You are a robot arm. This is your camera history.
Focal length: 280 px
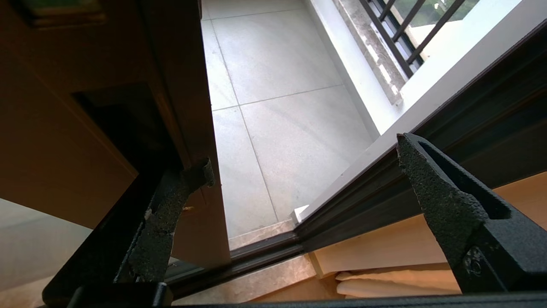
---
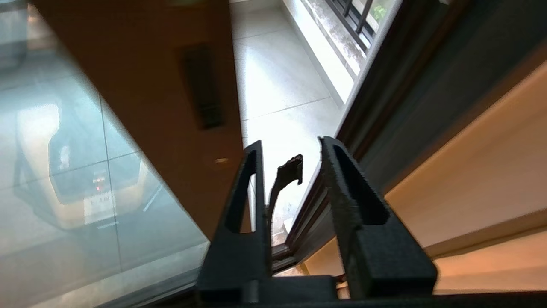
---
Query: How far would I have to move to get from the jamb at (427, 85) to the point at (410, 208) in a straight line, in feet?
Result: About 0.6 ft
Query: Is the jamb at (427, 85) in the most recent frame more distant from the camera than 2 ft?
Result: Nope
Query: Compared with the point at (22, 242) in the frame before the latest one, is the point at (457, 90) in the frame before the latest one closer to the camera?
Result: Yep
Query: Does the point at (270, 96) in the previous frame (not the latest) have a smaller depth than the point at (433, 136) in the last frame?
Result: Nope
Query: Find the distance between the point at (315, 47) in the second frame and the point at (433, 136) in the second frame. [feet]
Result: About 4.8 ft
